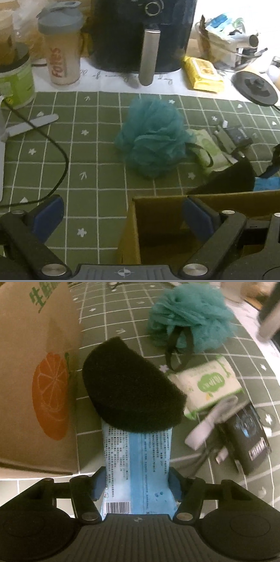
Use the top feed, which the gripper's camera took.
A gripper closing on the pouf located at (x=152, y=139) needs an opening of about 11.5cm.
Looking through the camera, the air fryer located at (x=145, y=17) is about 45.3cm away.
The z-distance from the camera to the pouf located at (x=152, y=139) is 36.4cm.
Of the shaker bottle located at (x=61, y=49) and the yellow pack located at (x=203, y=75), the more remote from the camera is the yellow pack.
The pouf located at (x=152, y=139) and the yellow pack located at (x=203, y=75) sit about 30.2cm from each other.
